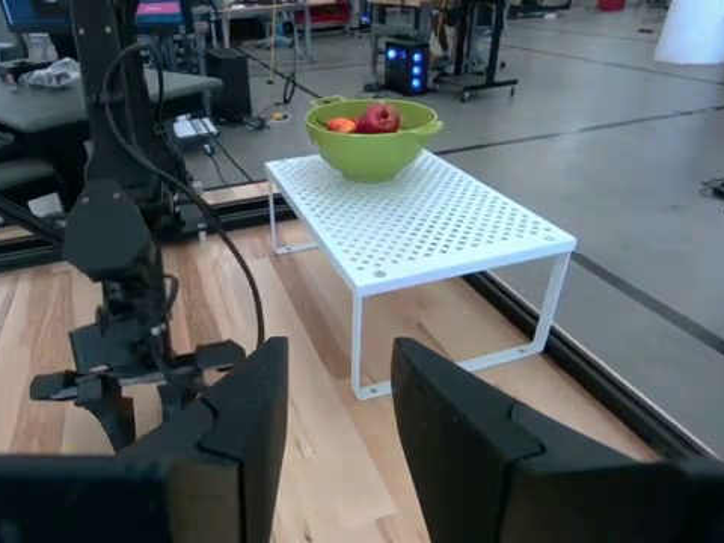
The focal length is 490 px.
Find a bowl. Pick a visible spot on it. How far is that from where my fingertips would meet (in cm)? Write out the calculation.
Where the fingertips would meet: at (345, 355), depth ~ 10.9 cm
Bowl: at (370, 157), depth ~ 53.0 cm
Forward = object depth - fingertip depth = 53.0 - 10.9 = 42.1 cm
Right of the fingertips ~ 6.8 cm
Down from the fingertips ~ -14.3 cm
Straight-line distance = sqrt(forward**2 + right**2 + down**2) = sqrt(42.1**2 + 6.8**2 + (-14.3)**2) = 45.0 cm
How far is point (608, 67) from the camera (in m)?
5.41
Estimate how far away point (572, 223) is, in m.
2.69
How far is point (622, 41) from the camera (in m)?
6.15
